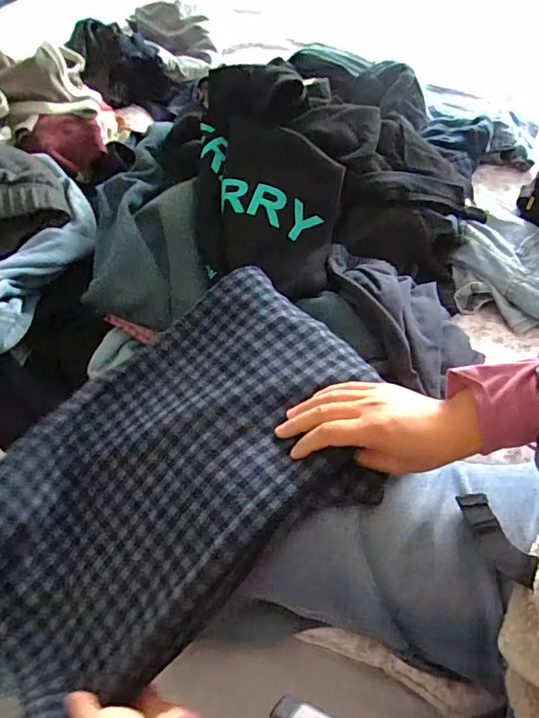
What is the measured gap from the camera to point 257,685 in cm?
44.1

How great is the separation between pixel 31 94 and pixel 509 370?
0.838 metres

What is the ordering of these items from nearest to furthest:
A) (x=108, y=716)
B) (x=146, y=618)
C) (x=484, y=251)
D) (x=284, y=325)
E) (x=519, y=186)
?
(x=108, y=716) < (x=146, y=618) < (x=284, y=325) < (x=484, y=251) < (x=519, y=186)

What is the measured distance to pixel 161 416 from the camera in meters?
0.455

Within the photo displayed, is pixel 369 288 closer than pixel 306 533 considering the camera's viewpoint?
No

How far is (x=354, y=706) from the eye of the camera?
0.429 m

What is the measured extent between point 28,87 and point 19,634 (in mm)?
788

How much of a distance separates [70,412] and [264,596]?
0.253 m

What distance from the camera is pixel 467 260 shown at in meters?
0.682

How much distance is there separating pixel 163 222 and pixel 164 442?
336 mm

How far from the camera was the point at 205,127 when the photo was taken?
0.673m

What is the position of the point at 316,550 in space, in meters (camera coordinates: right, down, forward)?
(0.039, 0.157, 0.384)

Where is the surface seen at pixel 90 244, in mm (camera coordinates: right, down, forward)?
(-247, -159, 673)

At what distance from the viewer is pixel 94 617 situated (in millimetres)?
401

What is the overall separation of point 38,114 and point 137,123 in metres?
0.218

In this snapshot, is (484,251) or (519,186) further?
(519,186)

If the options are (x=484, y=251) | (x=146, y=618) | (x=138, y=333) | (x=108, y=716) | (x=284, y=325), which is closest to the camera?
(x=108, y=716)

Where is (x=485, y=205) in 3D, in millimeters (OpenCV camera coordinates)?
(385, -272, 815)

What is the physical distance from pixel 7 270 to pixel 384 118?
57.3 centimetres

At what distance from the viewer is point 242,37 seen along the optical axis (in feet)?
4.189

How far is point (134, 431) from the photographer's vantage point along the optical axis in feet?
1.502

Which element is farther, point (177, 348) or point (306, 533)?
point (177, 348)

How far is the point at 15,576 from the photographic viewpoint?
1.400ft
